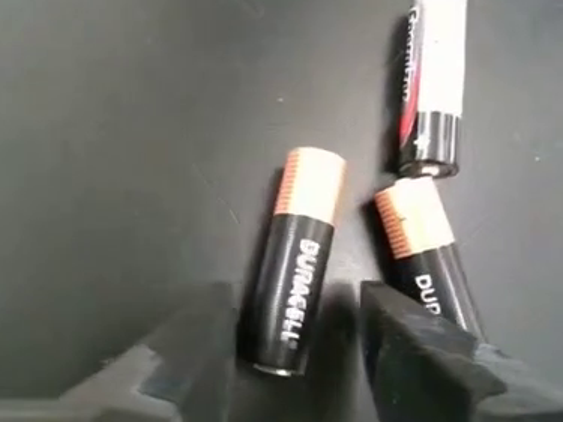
(1) Ranking the surface at (452, 277) and the surface at (463, 191) by distance from the camera, which comes out farther?
(A) the surface at (463, 191)
(B) the surface at (452, 277)
Solution: (A) the surface at (463, 191)
(2) From the camera's viewpoint, is the silver-and-black Energizer battery @ (431, 80) closer in than the surface at (391, 325)?
(A) Yes
(B) No
Solution: (B) No
(3) From where the camera stands, is the surface at (182, 241) or the surface at (219, 355) closer?
(A) the surface at (182, 241)
(B) the surface at (219, 355)
Solution: (B) the surface at (219, 355)
(4) Depth estimate for the black Duracell battery @ (296, 260), please.
(A) 40 millimetres
(B) 103 millimetres
(C) 64 millimetres
(D) 165 millimetres
Solution: (B) 103 millimetres
(5) Quick one: depth of the surface at (84, 371)?
(A) 47 millimetres
(B) 97 millimetres
Solution: (B) 97 millimetres
(6) Quick one: depth of the surface at (24, 23)?
(A) 108 millimetres
(B) 236 millimetres
(C) 50 millimetres
Solution: (A) 108 millimetres
(7) Estimate how far the silver-and-black Energizer battery @ (431, 80) lies from the surface at (219, 355) in the physical scene.
(A) 133 millimetres
(B) 80 millimetres
Solution: (B) 80 millimetres
